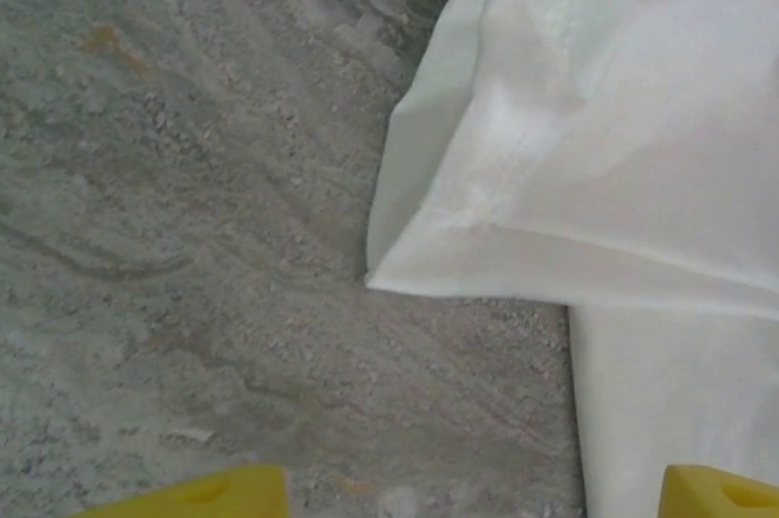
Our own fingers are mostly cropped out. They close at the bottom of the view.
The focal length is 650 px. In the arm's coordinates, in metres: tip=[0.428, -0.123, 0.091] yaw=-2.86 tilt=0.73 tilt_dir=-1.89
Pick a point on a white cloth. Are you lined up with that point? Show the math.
White cloth: pixel (689, 121)
Where the gripper would land if it went straight down: (338, 440)
Error right in the picture ≈ 0.095 m
Error up in the picture ≈ 0.086 m
Picture right, in the arm's axes = (cos(yaw), sin(yaw)) = (cos(-2.86), sin(-2.86)) = (-0.961, -0.278)
Picture up, in the arm's axes = (-sin(yaw), cos(yaw)) = (0.278, -0.961)
Move = error right × picture right + error up × picture up = 0.095 × (-0.961, -0.278) + 0.086 × (0.278, -0.961) = (-0.067, -0.109) m
Target = tip + move = (0.428, -0.123) + (-0.067, -0.109) = (0.361, -0.232) m
Length of the move = √((-0.067)² + (-0.109)²) = 0.128 m
Lined up (within 0.02 m)? 0.128 ≥ 0.02, so no
